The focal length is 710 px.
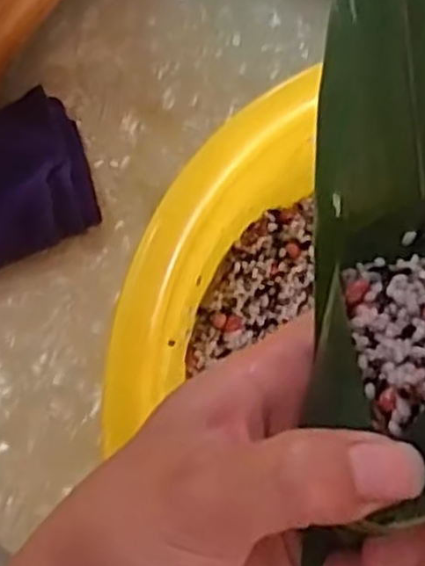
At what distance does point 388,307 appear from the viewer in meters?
0.216

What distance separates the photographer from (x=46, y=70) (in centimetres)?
41.0

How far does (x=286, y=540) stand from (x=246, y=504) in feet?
0.183

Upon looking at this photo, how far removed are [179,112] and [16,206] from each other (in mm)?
119

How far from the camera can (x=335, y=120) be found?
221 millimetres

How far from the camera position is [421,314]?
0.215m

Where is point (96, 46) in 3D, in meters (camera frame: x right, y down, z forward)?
(-0.073, -0.148, 0.421)

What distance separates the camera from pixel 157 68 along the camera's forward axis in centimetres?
42.4

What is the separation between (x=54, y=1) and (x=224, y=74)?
11.4cm

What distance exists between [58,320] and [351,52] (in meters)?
0.241

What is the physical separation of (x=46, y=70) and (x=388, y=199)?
0.855 feet

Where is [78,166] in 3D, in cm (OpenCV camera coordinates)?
(-7.5, -6.5, 38.7)

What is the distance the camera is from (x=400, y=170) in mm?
229

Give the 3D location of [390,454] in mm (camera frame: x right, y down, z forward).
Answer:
(41, 39, 189)

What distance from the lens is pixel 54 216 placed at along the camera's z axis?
1.220ft

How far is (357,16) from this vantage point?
22.2 cm

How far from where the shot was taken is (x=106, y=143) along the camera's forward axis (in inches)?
16.31
